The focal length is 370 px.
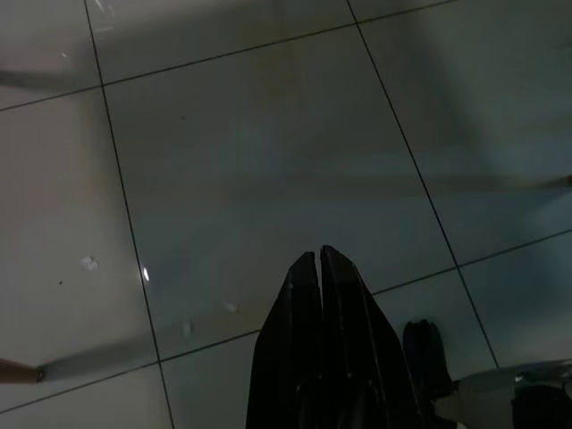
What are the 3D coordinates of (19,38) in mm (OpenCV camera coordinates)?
(-597, -383, 802)

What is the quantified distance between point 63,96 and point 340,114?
60.5 centimetres

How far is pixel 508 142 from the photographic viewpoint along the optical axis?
0.82 m

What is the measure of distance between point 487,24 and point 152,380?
1062 mm

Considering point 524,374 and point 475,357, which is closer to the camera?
point 524,374

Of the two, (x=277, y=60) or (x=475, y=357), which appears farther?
(x=277, y=60)

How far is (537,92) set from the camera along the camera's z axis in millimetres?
847

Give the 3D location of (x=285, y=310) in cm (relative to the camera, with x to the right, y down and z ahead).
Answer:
(-0.1, 2.2, 8.1)

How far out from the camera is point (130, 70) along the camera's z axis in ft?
2.64

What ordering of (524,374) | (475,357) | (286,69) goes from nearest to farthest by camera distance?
(524,374)
(475,357)
(286,69)

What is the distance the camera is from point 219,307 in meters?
0.68

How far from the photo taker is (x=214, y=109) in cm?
80.7

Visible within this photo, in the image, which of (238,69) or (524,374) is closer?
(524,374)

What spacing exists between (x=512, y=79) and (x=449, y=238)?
428 millimetres

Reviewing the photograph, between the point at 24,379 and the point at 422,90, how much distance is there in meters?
0.96

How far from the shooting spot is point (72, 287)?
672mm

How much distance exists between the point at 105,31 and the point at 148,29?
9.4 centimetres

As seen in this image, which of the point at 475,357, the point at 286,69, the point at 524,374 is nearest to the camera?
the point at 524,374

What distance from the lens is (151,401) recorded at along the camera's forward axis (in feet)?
2.07

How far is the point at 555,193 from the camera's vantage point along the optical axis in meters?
0.81

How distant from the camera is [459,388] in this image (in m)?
0.50

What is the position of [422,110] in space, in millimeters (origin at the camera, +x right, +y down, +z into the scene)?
(300, -231, 824)

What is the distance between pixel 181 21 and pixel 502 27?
76.0 centimetres
